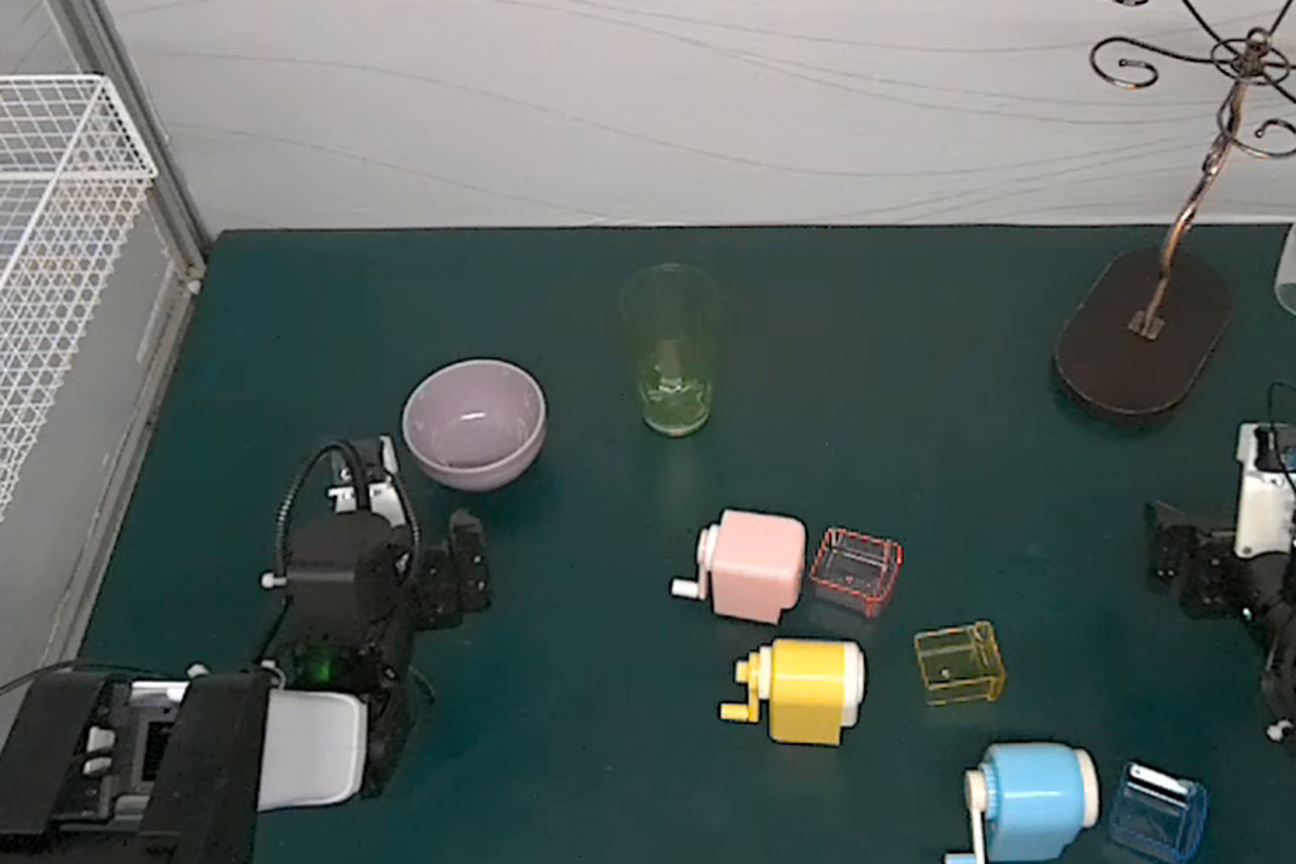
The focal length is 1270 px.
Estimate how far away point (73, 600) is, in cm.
104.5
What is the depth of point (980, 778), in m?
0.83
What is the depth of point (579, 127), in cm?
121.2
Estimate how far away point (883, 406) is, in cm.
111.1
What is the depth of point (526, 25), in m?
1.11
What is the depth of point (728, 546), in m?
0.94
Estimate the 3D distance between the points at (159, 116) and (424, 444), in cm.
41.7
